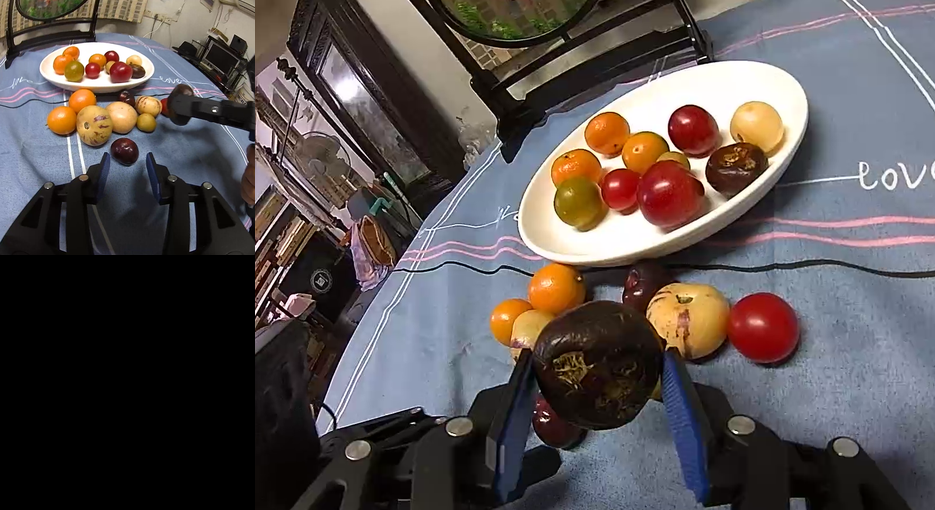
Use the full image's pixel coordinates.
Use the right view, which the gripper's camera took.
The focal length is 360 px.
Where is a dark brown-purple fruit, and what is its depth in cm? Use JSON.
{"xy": [598, 371], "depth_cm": 10.8}
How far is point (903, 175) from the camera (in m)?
0.151
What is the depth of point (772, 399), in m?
0.135
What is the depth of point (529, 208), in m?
0.316
